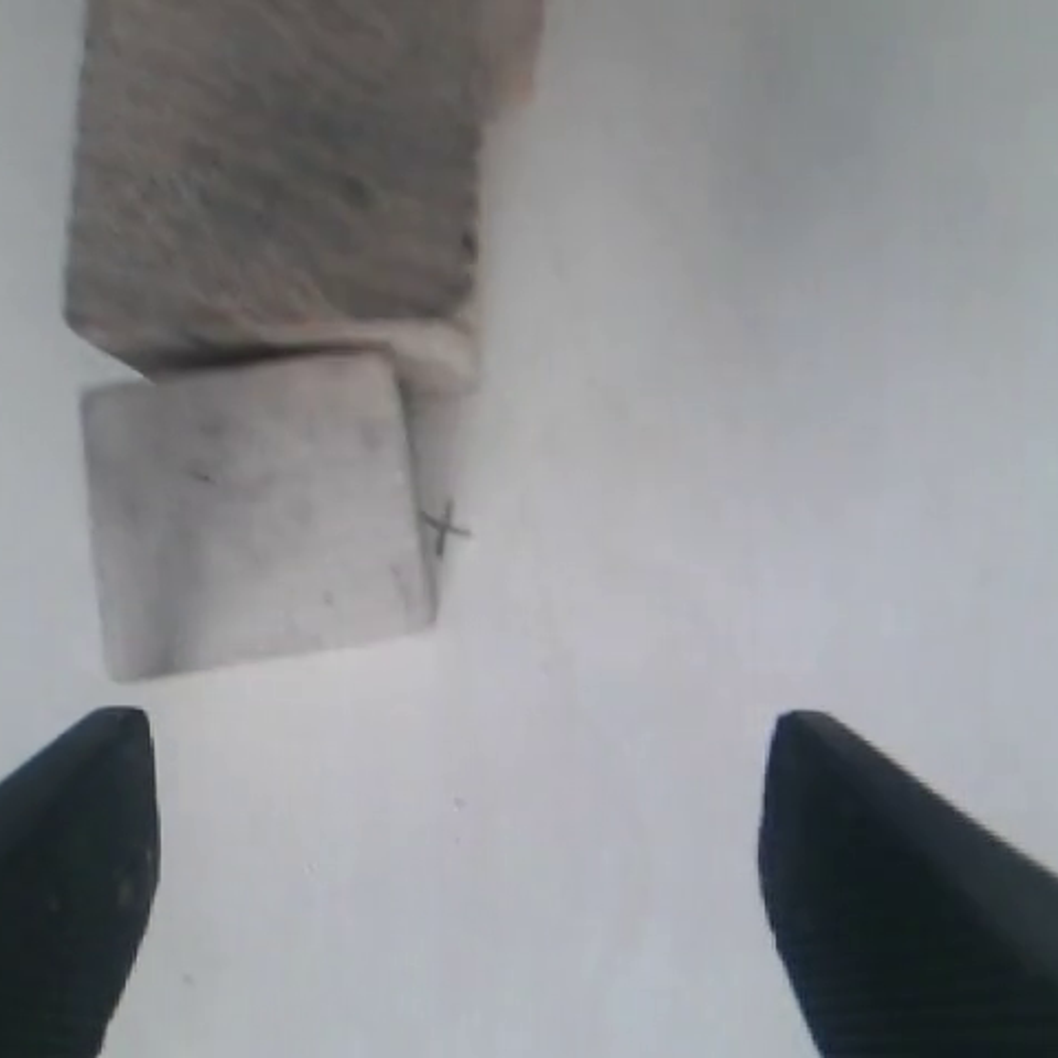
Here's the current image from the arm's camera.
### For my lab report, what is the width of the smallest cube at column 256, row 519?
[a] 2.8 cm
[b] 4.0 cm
[b]

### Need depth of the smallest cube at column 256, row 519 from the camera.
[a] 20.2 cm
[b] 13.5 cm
[b]

